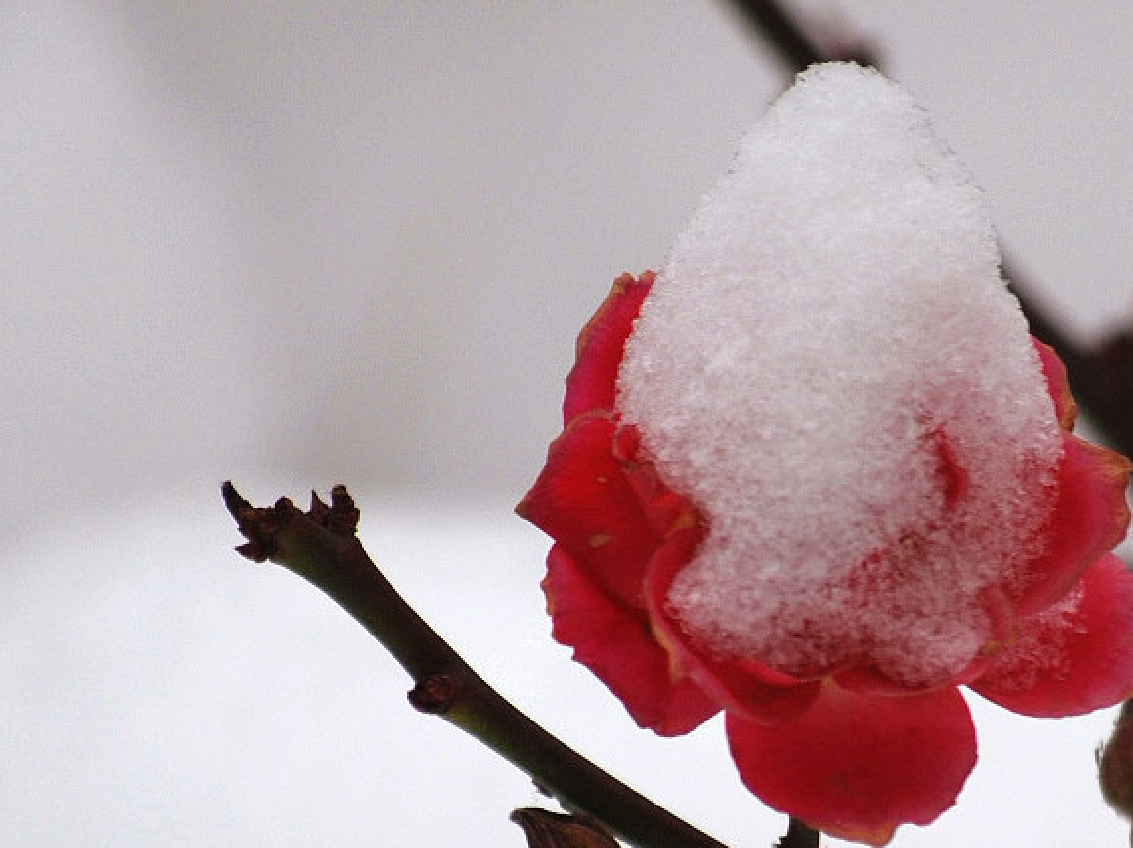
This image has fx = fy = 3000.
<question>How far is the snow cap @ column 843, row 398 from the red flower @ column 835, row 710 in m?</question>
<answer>0.03</answer>
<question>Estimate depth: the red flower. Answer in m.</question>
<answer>0.26</answer>
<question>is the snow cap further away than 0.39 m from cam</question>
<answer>no</answer>
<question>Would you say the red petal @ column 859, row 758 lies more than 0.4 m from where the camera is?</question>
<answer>no</answer>
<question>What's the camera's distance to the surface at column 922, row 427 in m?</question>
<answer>0.26</answer>
